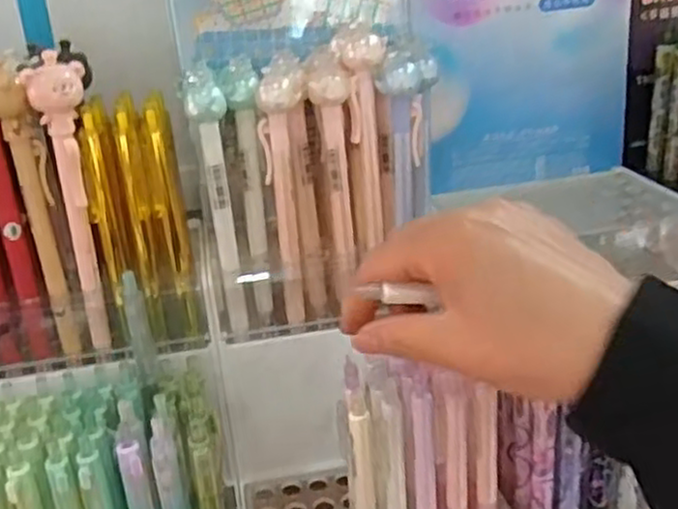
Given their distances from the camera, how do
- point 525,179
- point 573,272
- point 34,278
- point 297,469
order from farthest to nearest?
point 525,179, point 297,469, point 34,278, point 573,272

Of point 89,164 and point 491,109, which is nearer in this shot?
point 89,164

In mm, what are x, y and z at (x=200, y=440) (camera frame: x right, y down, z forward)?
(-63, 84, 335)

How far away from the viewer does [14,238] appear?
14.56 inches

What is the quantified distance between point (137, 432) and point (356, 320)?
114 mm

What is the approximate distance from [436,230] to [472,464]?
142 mm

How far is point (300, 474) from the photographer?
43.9cm

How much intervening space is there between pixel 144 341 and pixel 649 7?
0.36 metres

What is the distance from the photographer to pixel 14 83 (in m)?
0.34

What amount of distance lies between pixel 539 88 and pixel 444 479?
24.8 cm

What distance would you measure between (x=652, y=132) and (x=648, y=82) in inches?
1.21

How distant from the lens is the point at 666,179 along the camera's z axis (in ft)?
1.55

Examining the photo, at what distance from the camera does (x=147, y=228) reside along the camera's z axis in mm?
381

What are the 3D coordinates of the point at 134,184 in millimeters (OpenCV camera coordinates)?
(-103, -35, 373)

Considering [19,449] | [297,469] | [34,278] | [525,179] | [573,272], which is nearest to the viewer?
[573,272]

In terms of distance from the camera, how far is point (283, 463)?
43.9cm

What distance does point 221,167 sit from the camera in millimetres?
375

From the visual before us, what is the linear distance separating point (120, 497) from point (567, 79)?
1.172ft

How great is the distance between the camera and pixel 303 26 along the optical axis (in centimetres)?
43.4

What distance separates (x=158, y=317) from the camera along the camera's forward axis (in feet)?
1.31

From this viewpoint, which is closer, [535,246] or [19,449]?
[535,246]

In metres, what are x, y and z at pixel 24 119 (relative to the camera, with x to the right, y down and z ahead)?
(-0.151, -0.065, 0.351)

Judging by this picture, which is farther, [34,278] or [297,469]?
[297,469]
